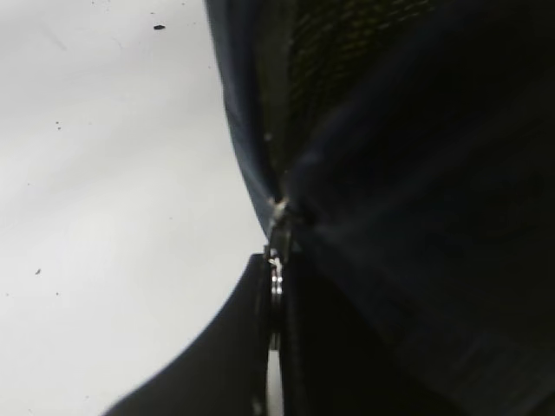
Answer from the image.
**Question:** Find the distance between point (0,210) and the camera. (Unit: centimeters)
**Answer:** 18.7 centimeters.

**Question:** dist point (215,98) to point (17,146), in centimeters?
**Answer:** 9.8 centimeters.

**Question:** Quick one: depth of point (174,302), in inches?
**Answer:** 6.4 inches.

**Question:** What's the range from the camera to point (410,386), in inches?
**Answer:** 2.5 inches.

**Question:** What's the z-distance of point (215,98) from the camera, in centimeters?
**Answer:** 21.9 centimeters.

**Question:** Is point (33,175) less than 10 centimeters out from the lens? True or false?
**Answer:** False.

